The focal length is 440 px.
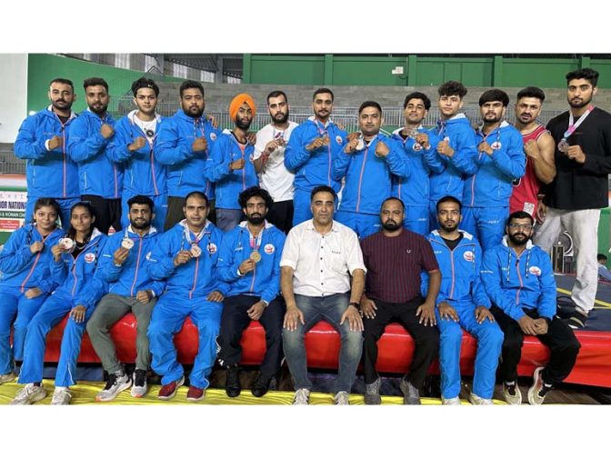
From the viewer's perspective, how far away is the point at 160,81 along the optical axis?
1605 centimetres

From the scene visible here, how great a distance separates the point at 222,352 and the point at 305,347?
652 millimetres

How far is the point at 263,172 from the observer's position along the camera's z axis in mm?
4824

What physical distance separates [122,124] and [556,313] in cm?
449

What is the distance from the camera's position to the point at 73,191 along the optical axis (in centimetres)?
446

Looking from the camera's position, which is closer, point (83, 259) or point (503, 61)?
point (83, 259)

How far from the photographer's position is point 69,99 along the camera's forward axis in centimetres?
440

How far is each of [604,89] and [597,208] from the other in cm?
1370

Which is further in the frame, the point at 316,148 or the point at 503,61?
the point at 503,61

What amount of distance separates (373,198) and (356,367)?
162cm

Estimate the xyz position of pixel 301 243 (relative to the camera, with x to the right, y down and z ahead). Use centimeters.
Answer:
(-3, 13, 377)

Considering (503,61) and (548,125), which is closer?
(548,125)

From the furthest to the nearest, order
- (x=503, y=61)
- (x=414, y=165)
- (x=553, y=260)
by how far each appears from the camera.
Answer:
(x=503, y=61), (x=553, y=260), (x=414, y=165)

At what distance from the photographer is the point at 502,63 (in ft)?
53.9

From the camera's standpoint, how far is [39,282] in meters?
3.81

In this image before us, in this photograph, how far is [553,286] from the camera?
366 centimetres

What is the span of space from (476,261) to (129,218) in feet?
10.2

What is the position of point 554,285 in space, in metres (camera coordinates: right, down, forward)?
(2.04, 0.47, 3.65)

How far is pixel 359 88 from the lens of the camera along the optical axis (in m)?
15.0

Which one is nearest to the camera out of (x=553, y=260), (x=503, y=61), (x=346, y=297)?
(x=346, y=297)

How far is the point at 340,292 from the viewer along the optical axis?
12.2 ft

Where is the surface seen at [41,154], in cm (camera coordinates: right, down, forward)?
(-256, -72, 427)

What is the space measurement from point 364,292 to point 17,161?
11.6 metres
